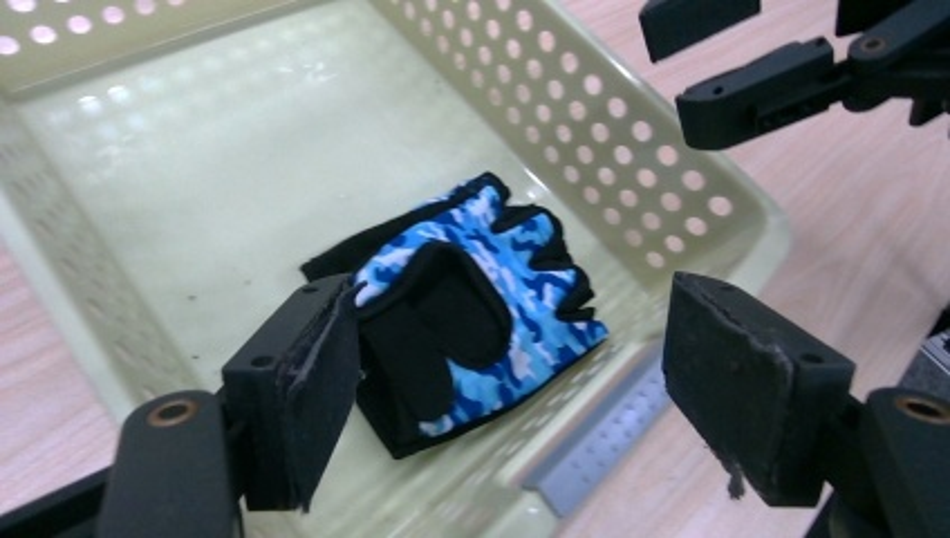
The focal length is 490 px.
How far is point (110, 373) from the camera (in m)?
0.118
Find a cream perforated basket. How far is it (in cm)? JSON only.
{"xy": [225, 128], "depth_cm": 24.3}
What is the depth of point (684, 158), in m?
0.199
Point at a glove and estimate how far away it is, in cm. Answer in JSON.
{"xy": [476, 319], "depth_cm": 20.4}
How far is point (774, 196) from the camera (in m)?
0.309
